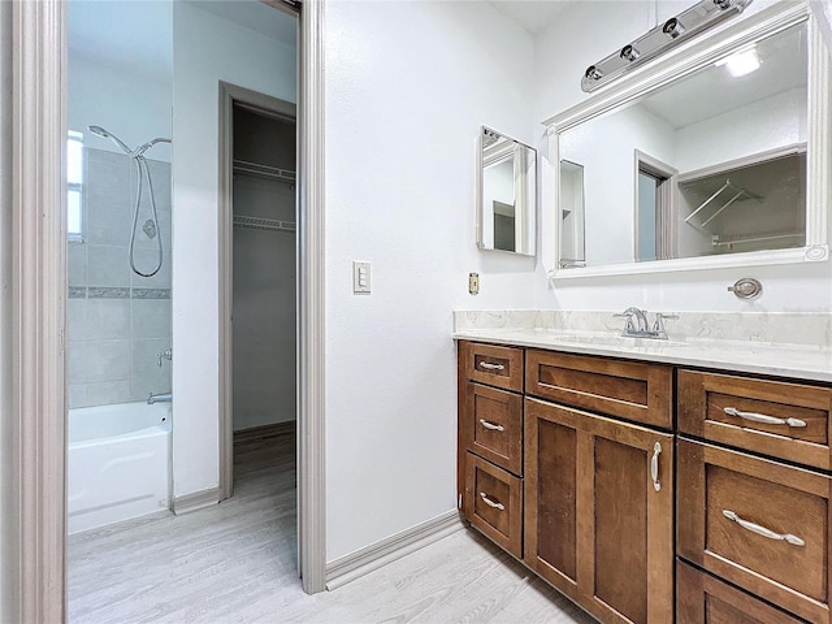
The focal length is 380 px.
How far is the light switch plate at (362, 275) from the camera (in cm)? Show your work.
Edges: (361, 261), (361, 293)
Physical size ≈ 12.8 cm
Size in pixels = 293 - 261 = 32 px
Distance from the camera = focal length * physical size / size in pixels = 380 * 12.8 / 32 = 152.0 cm
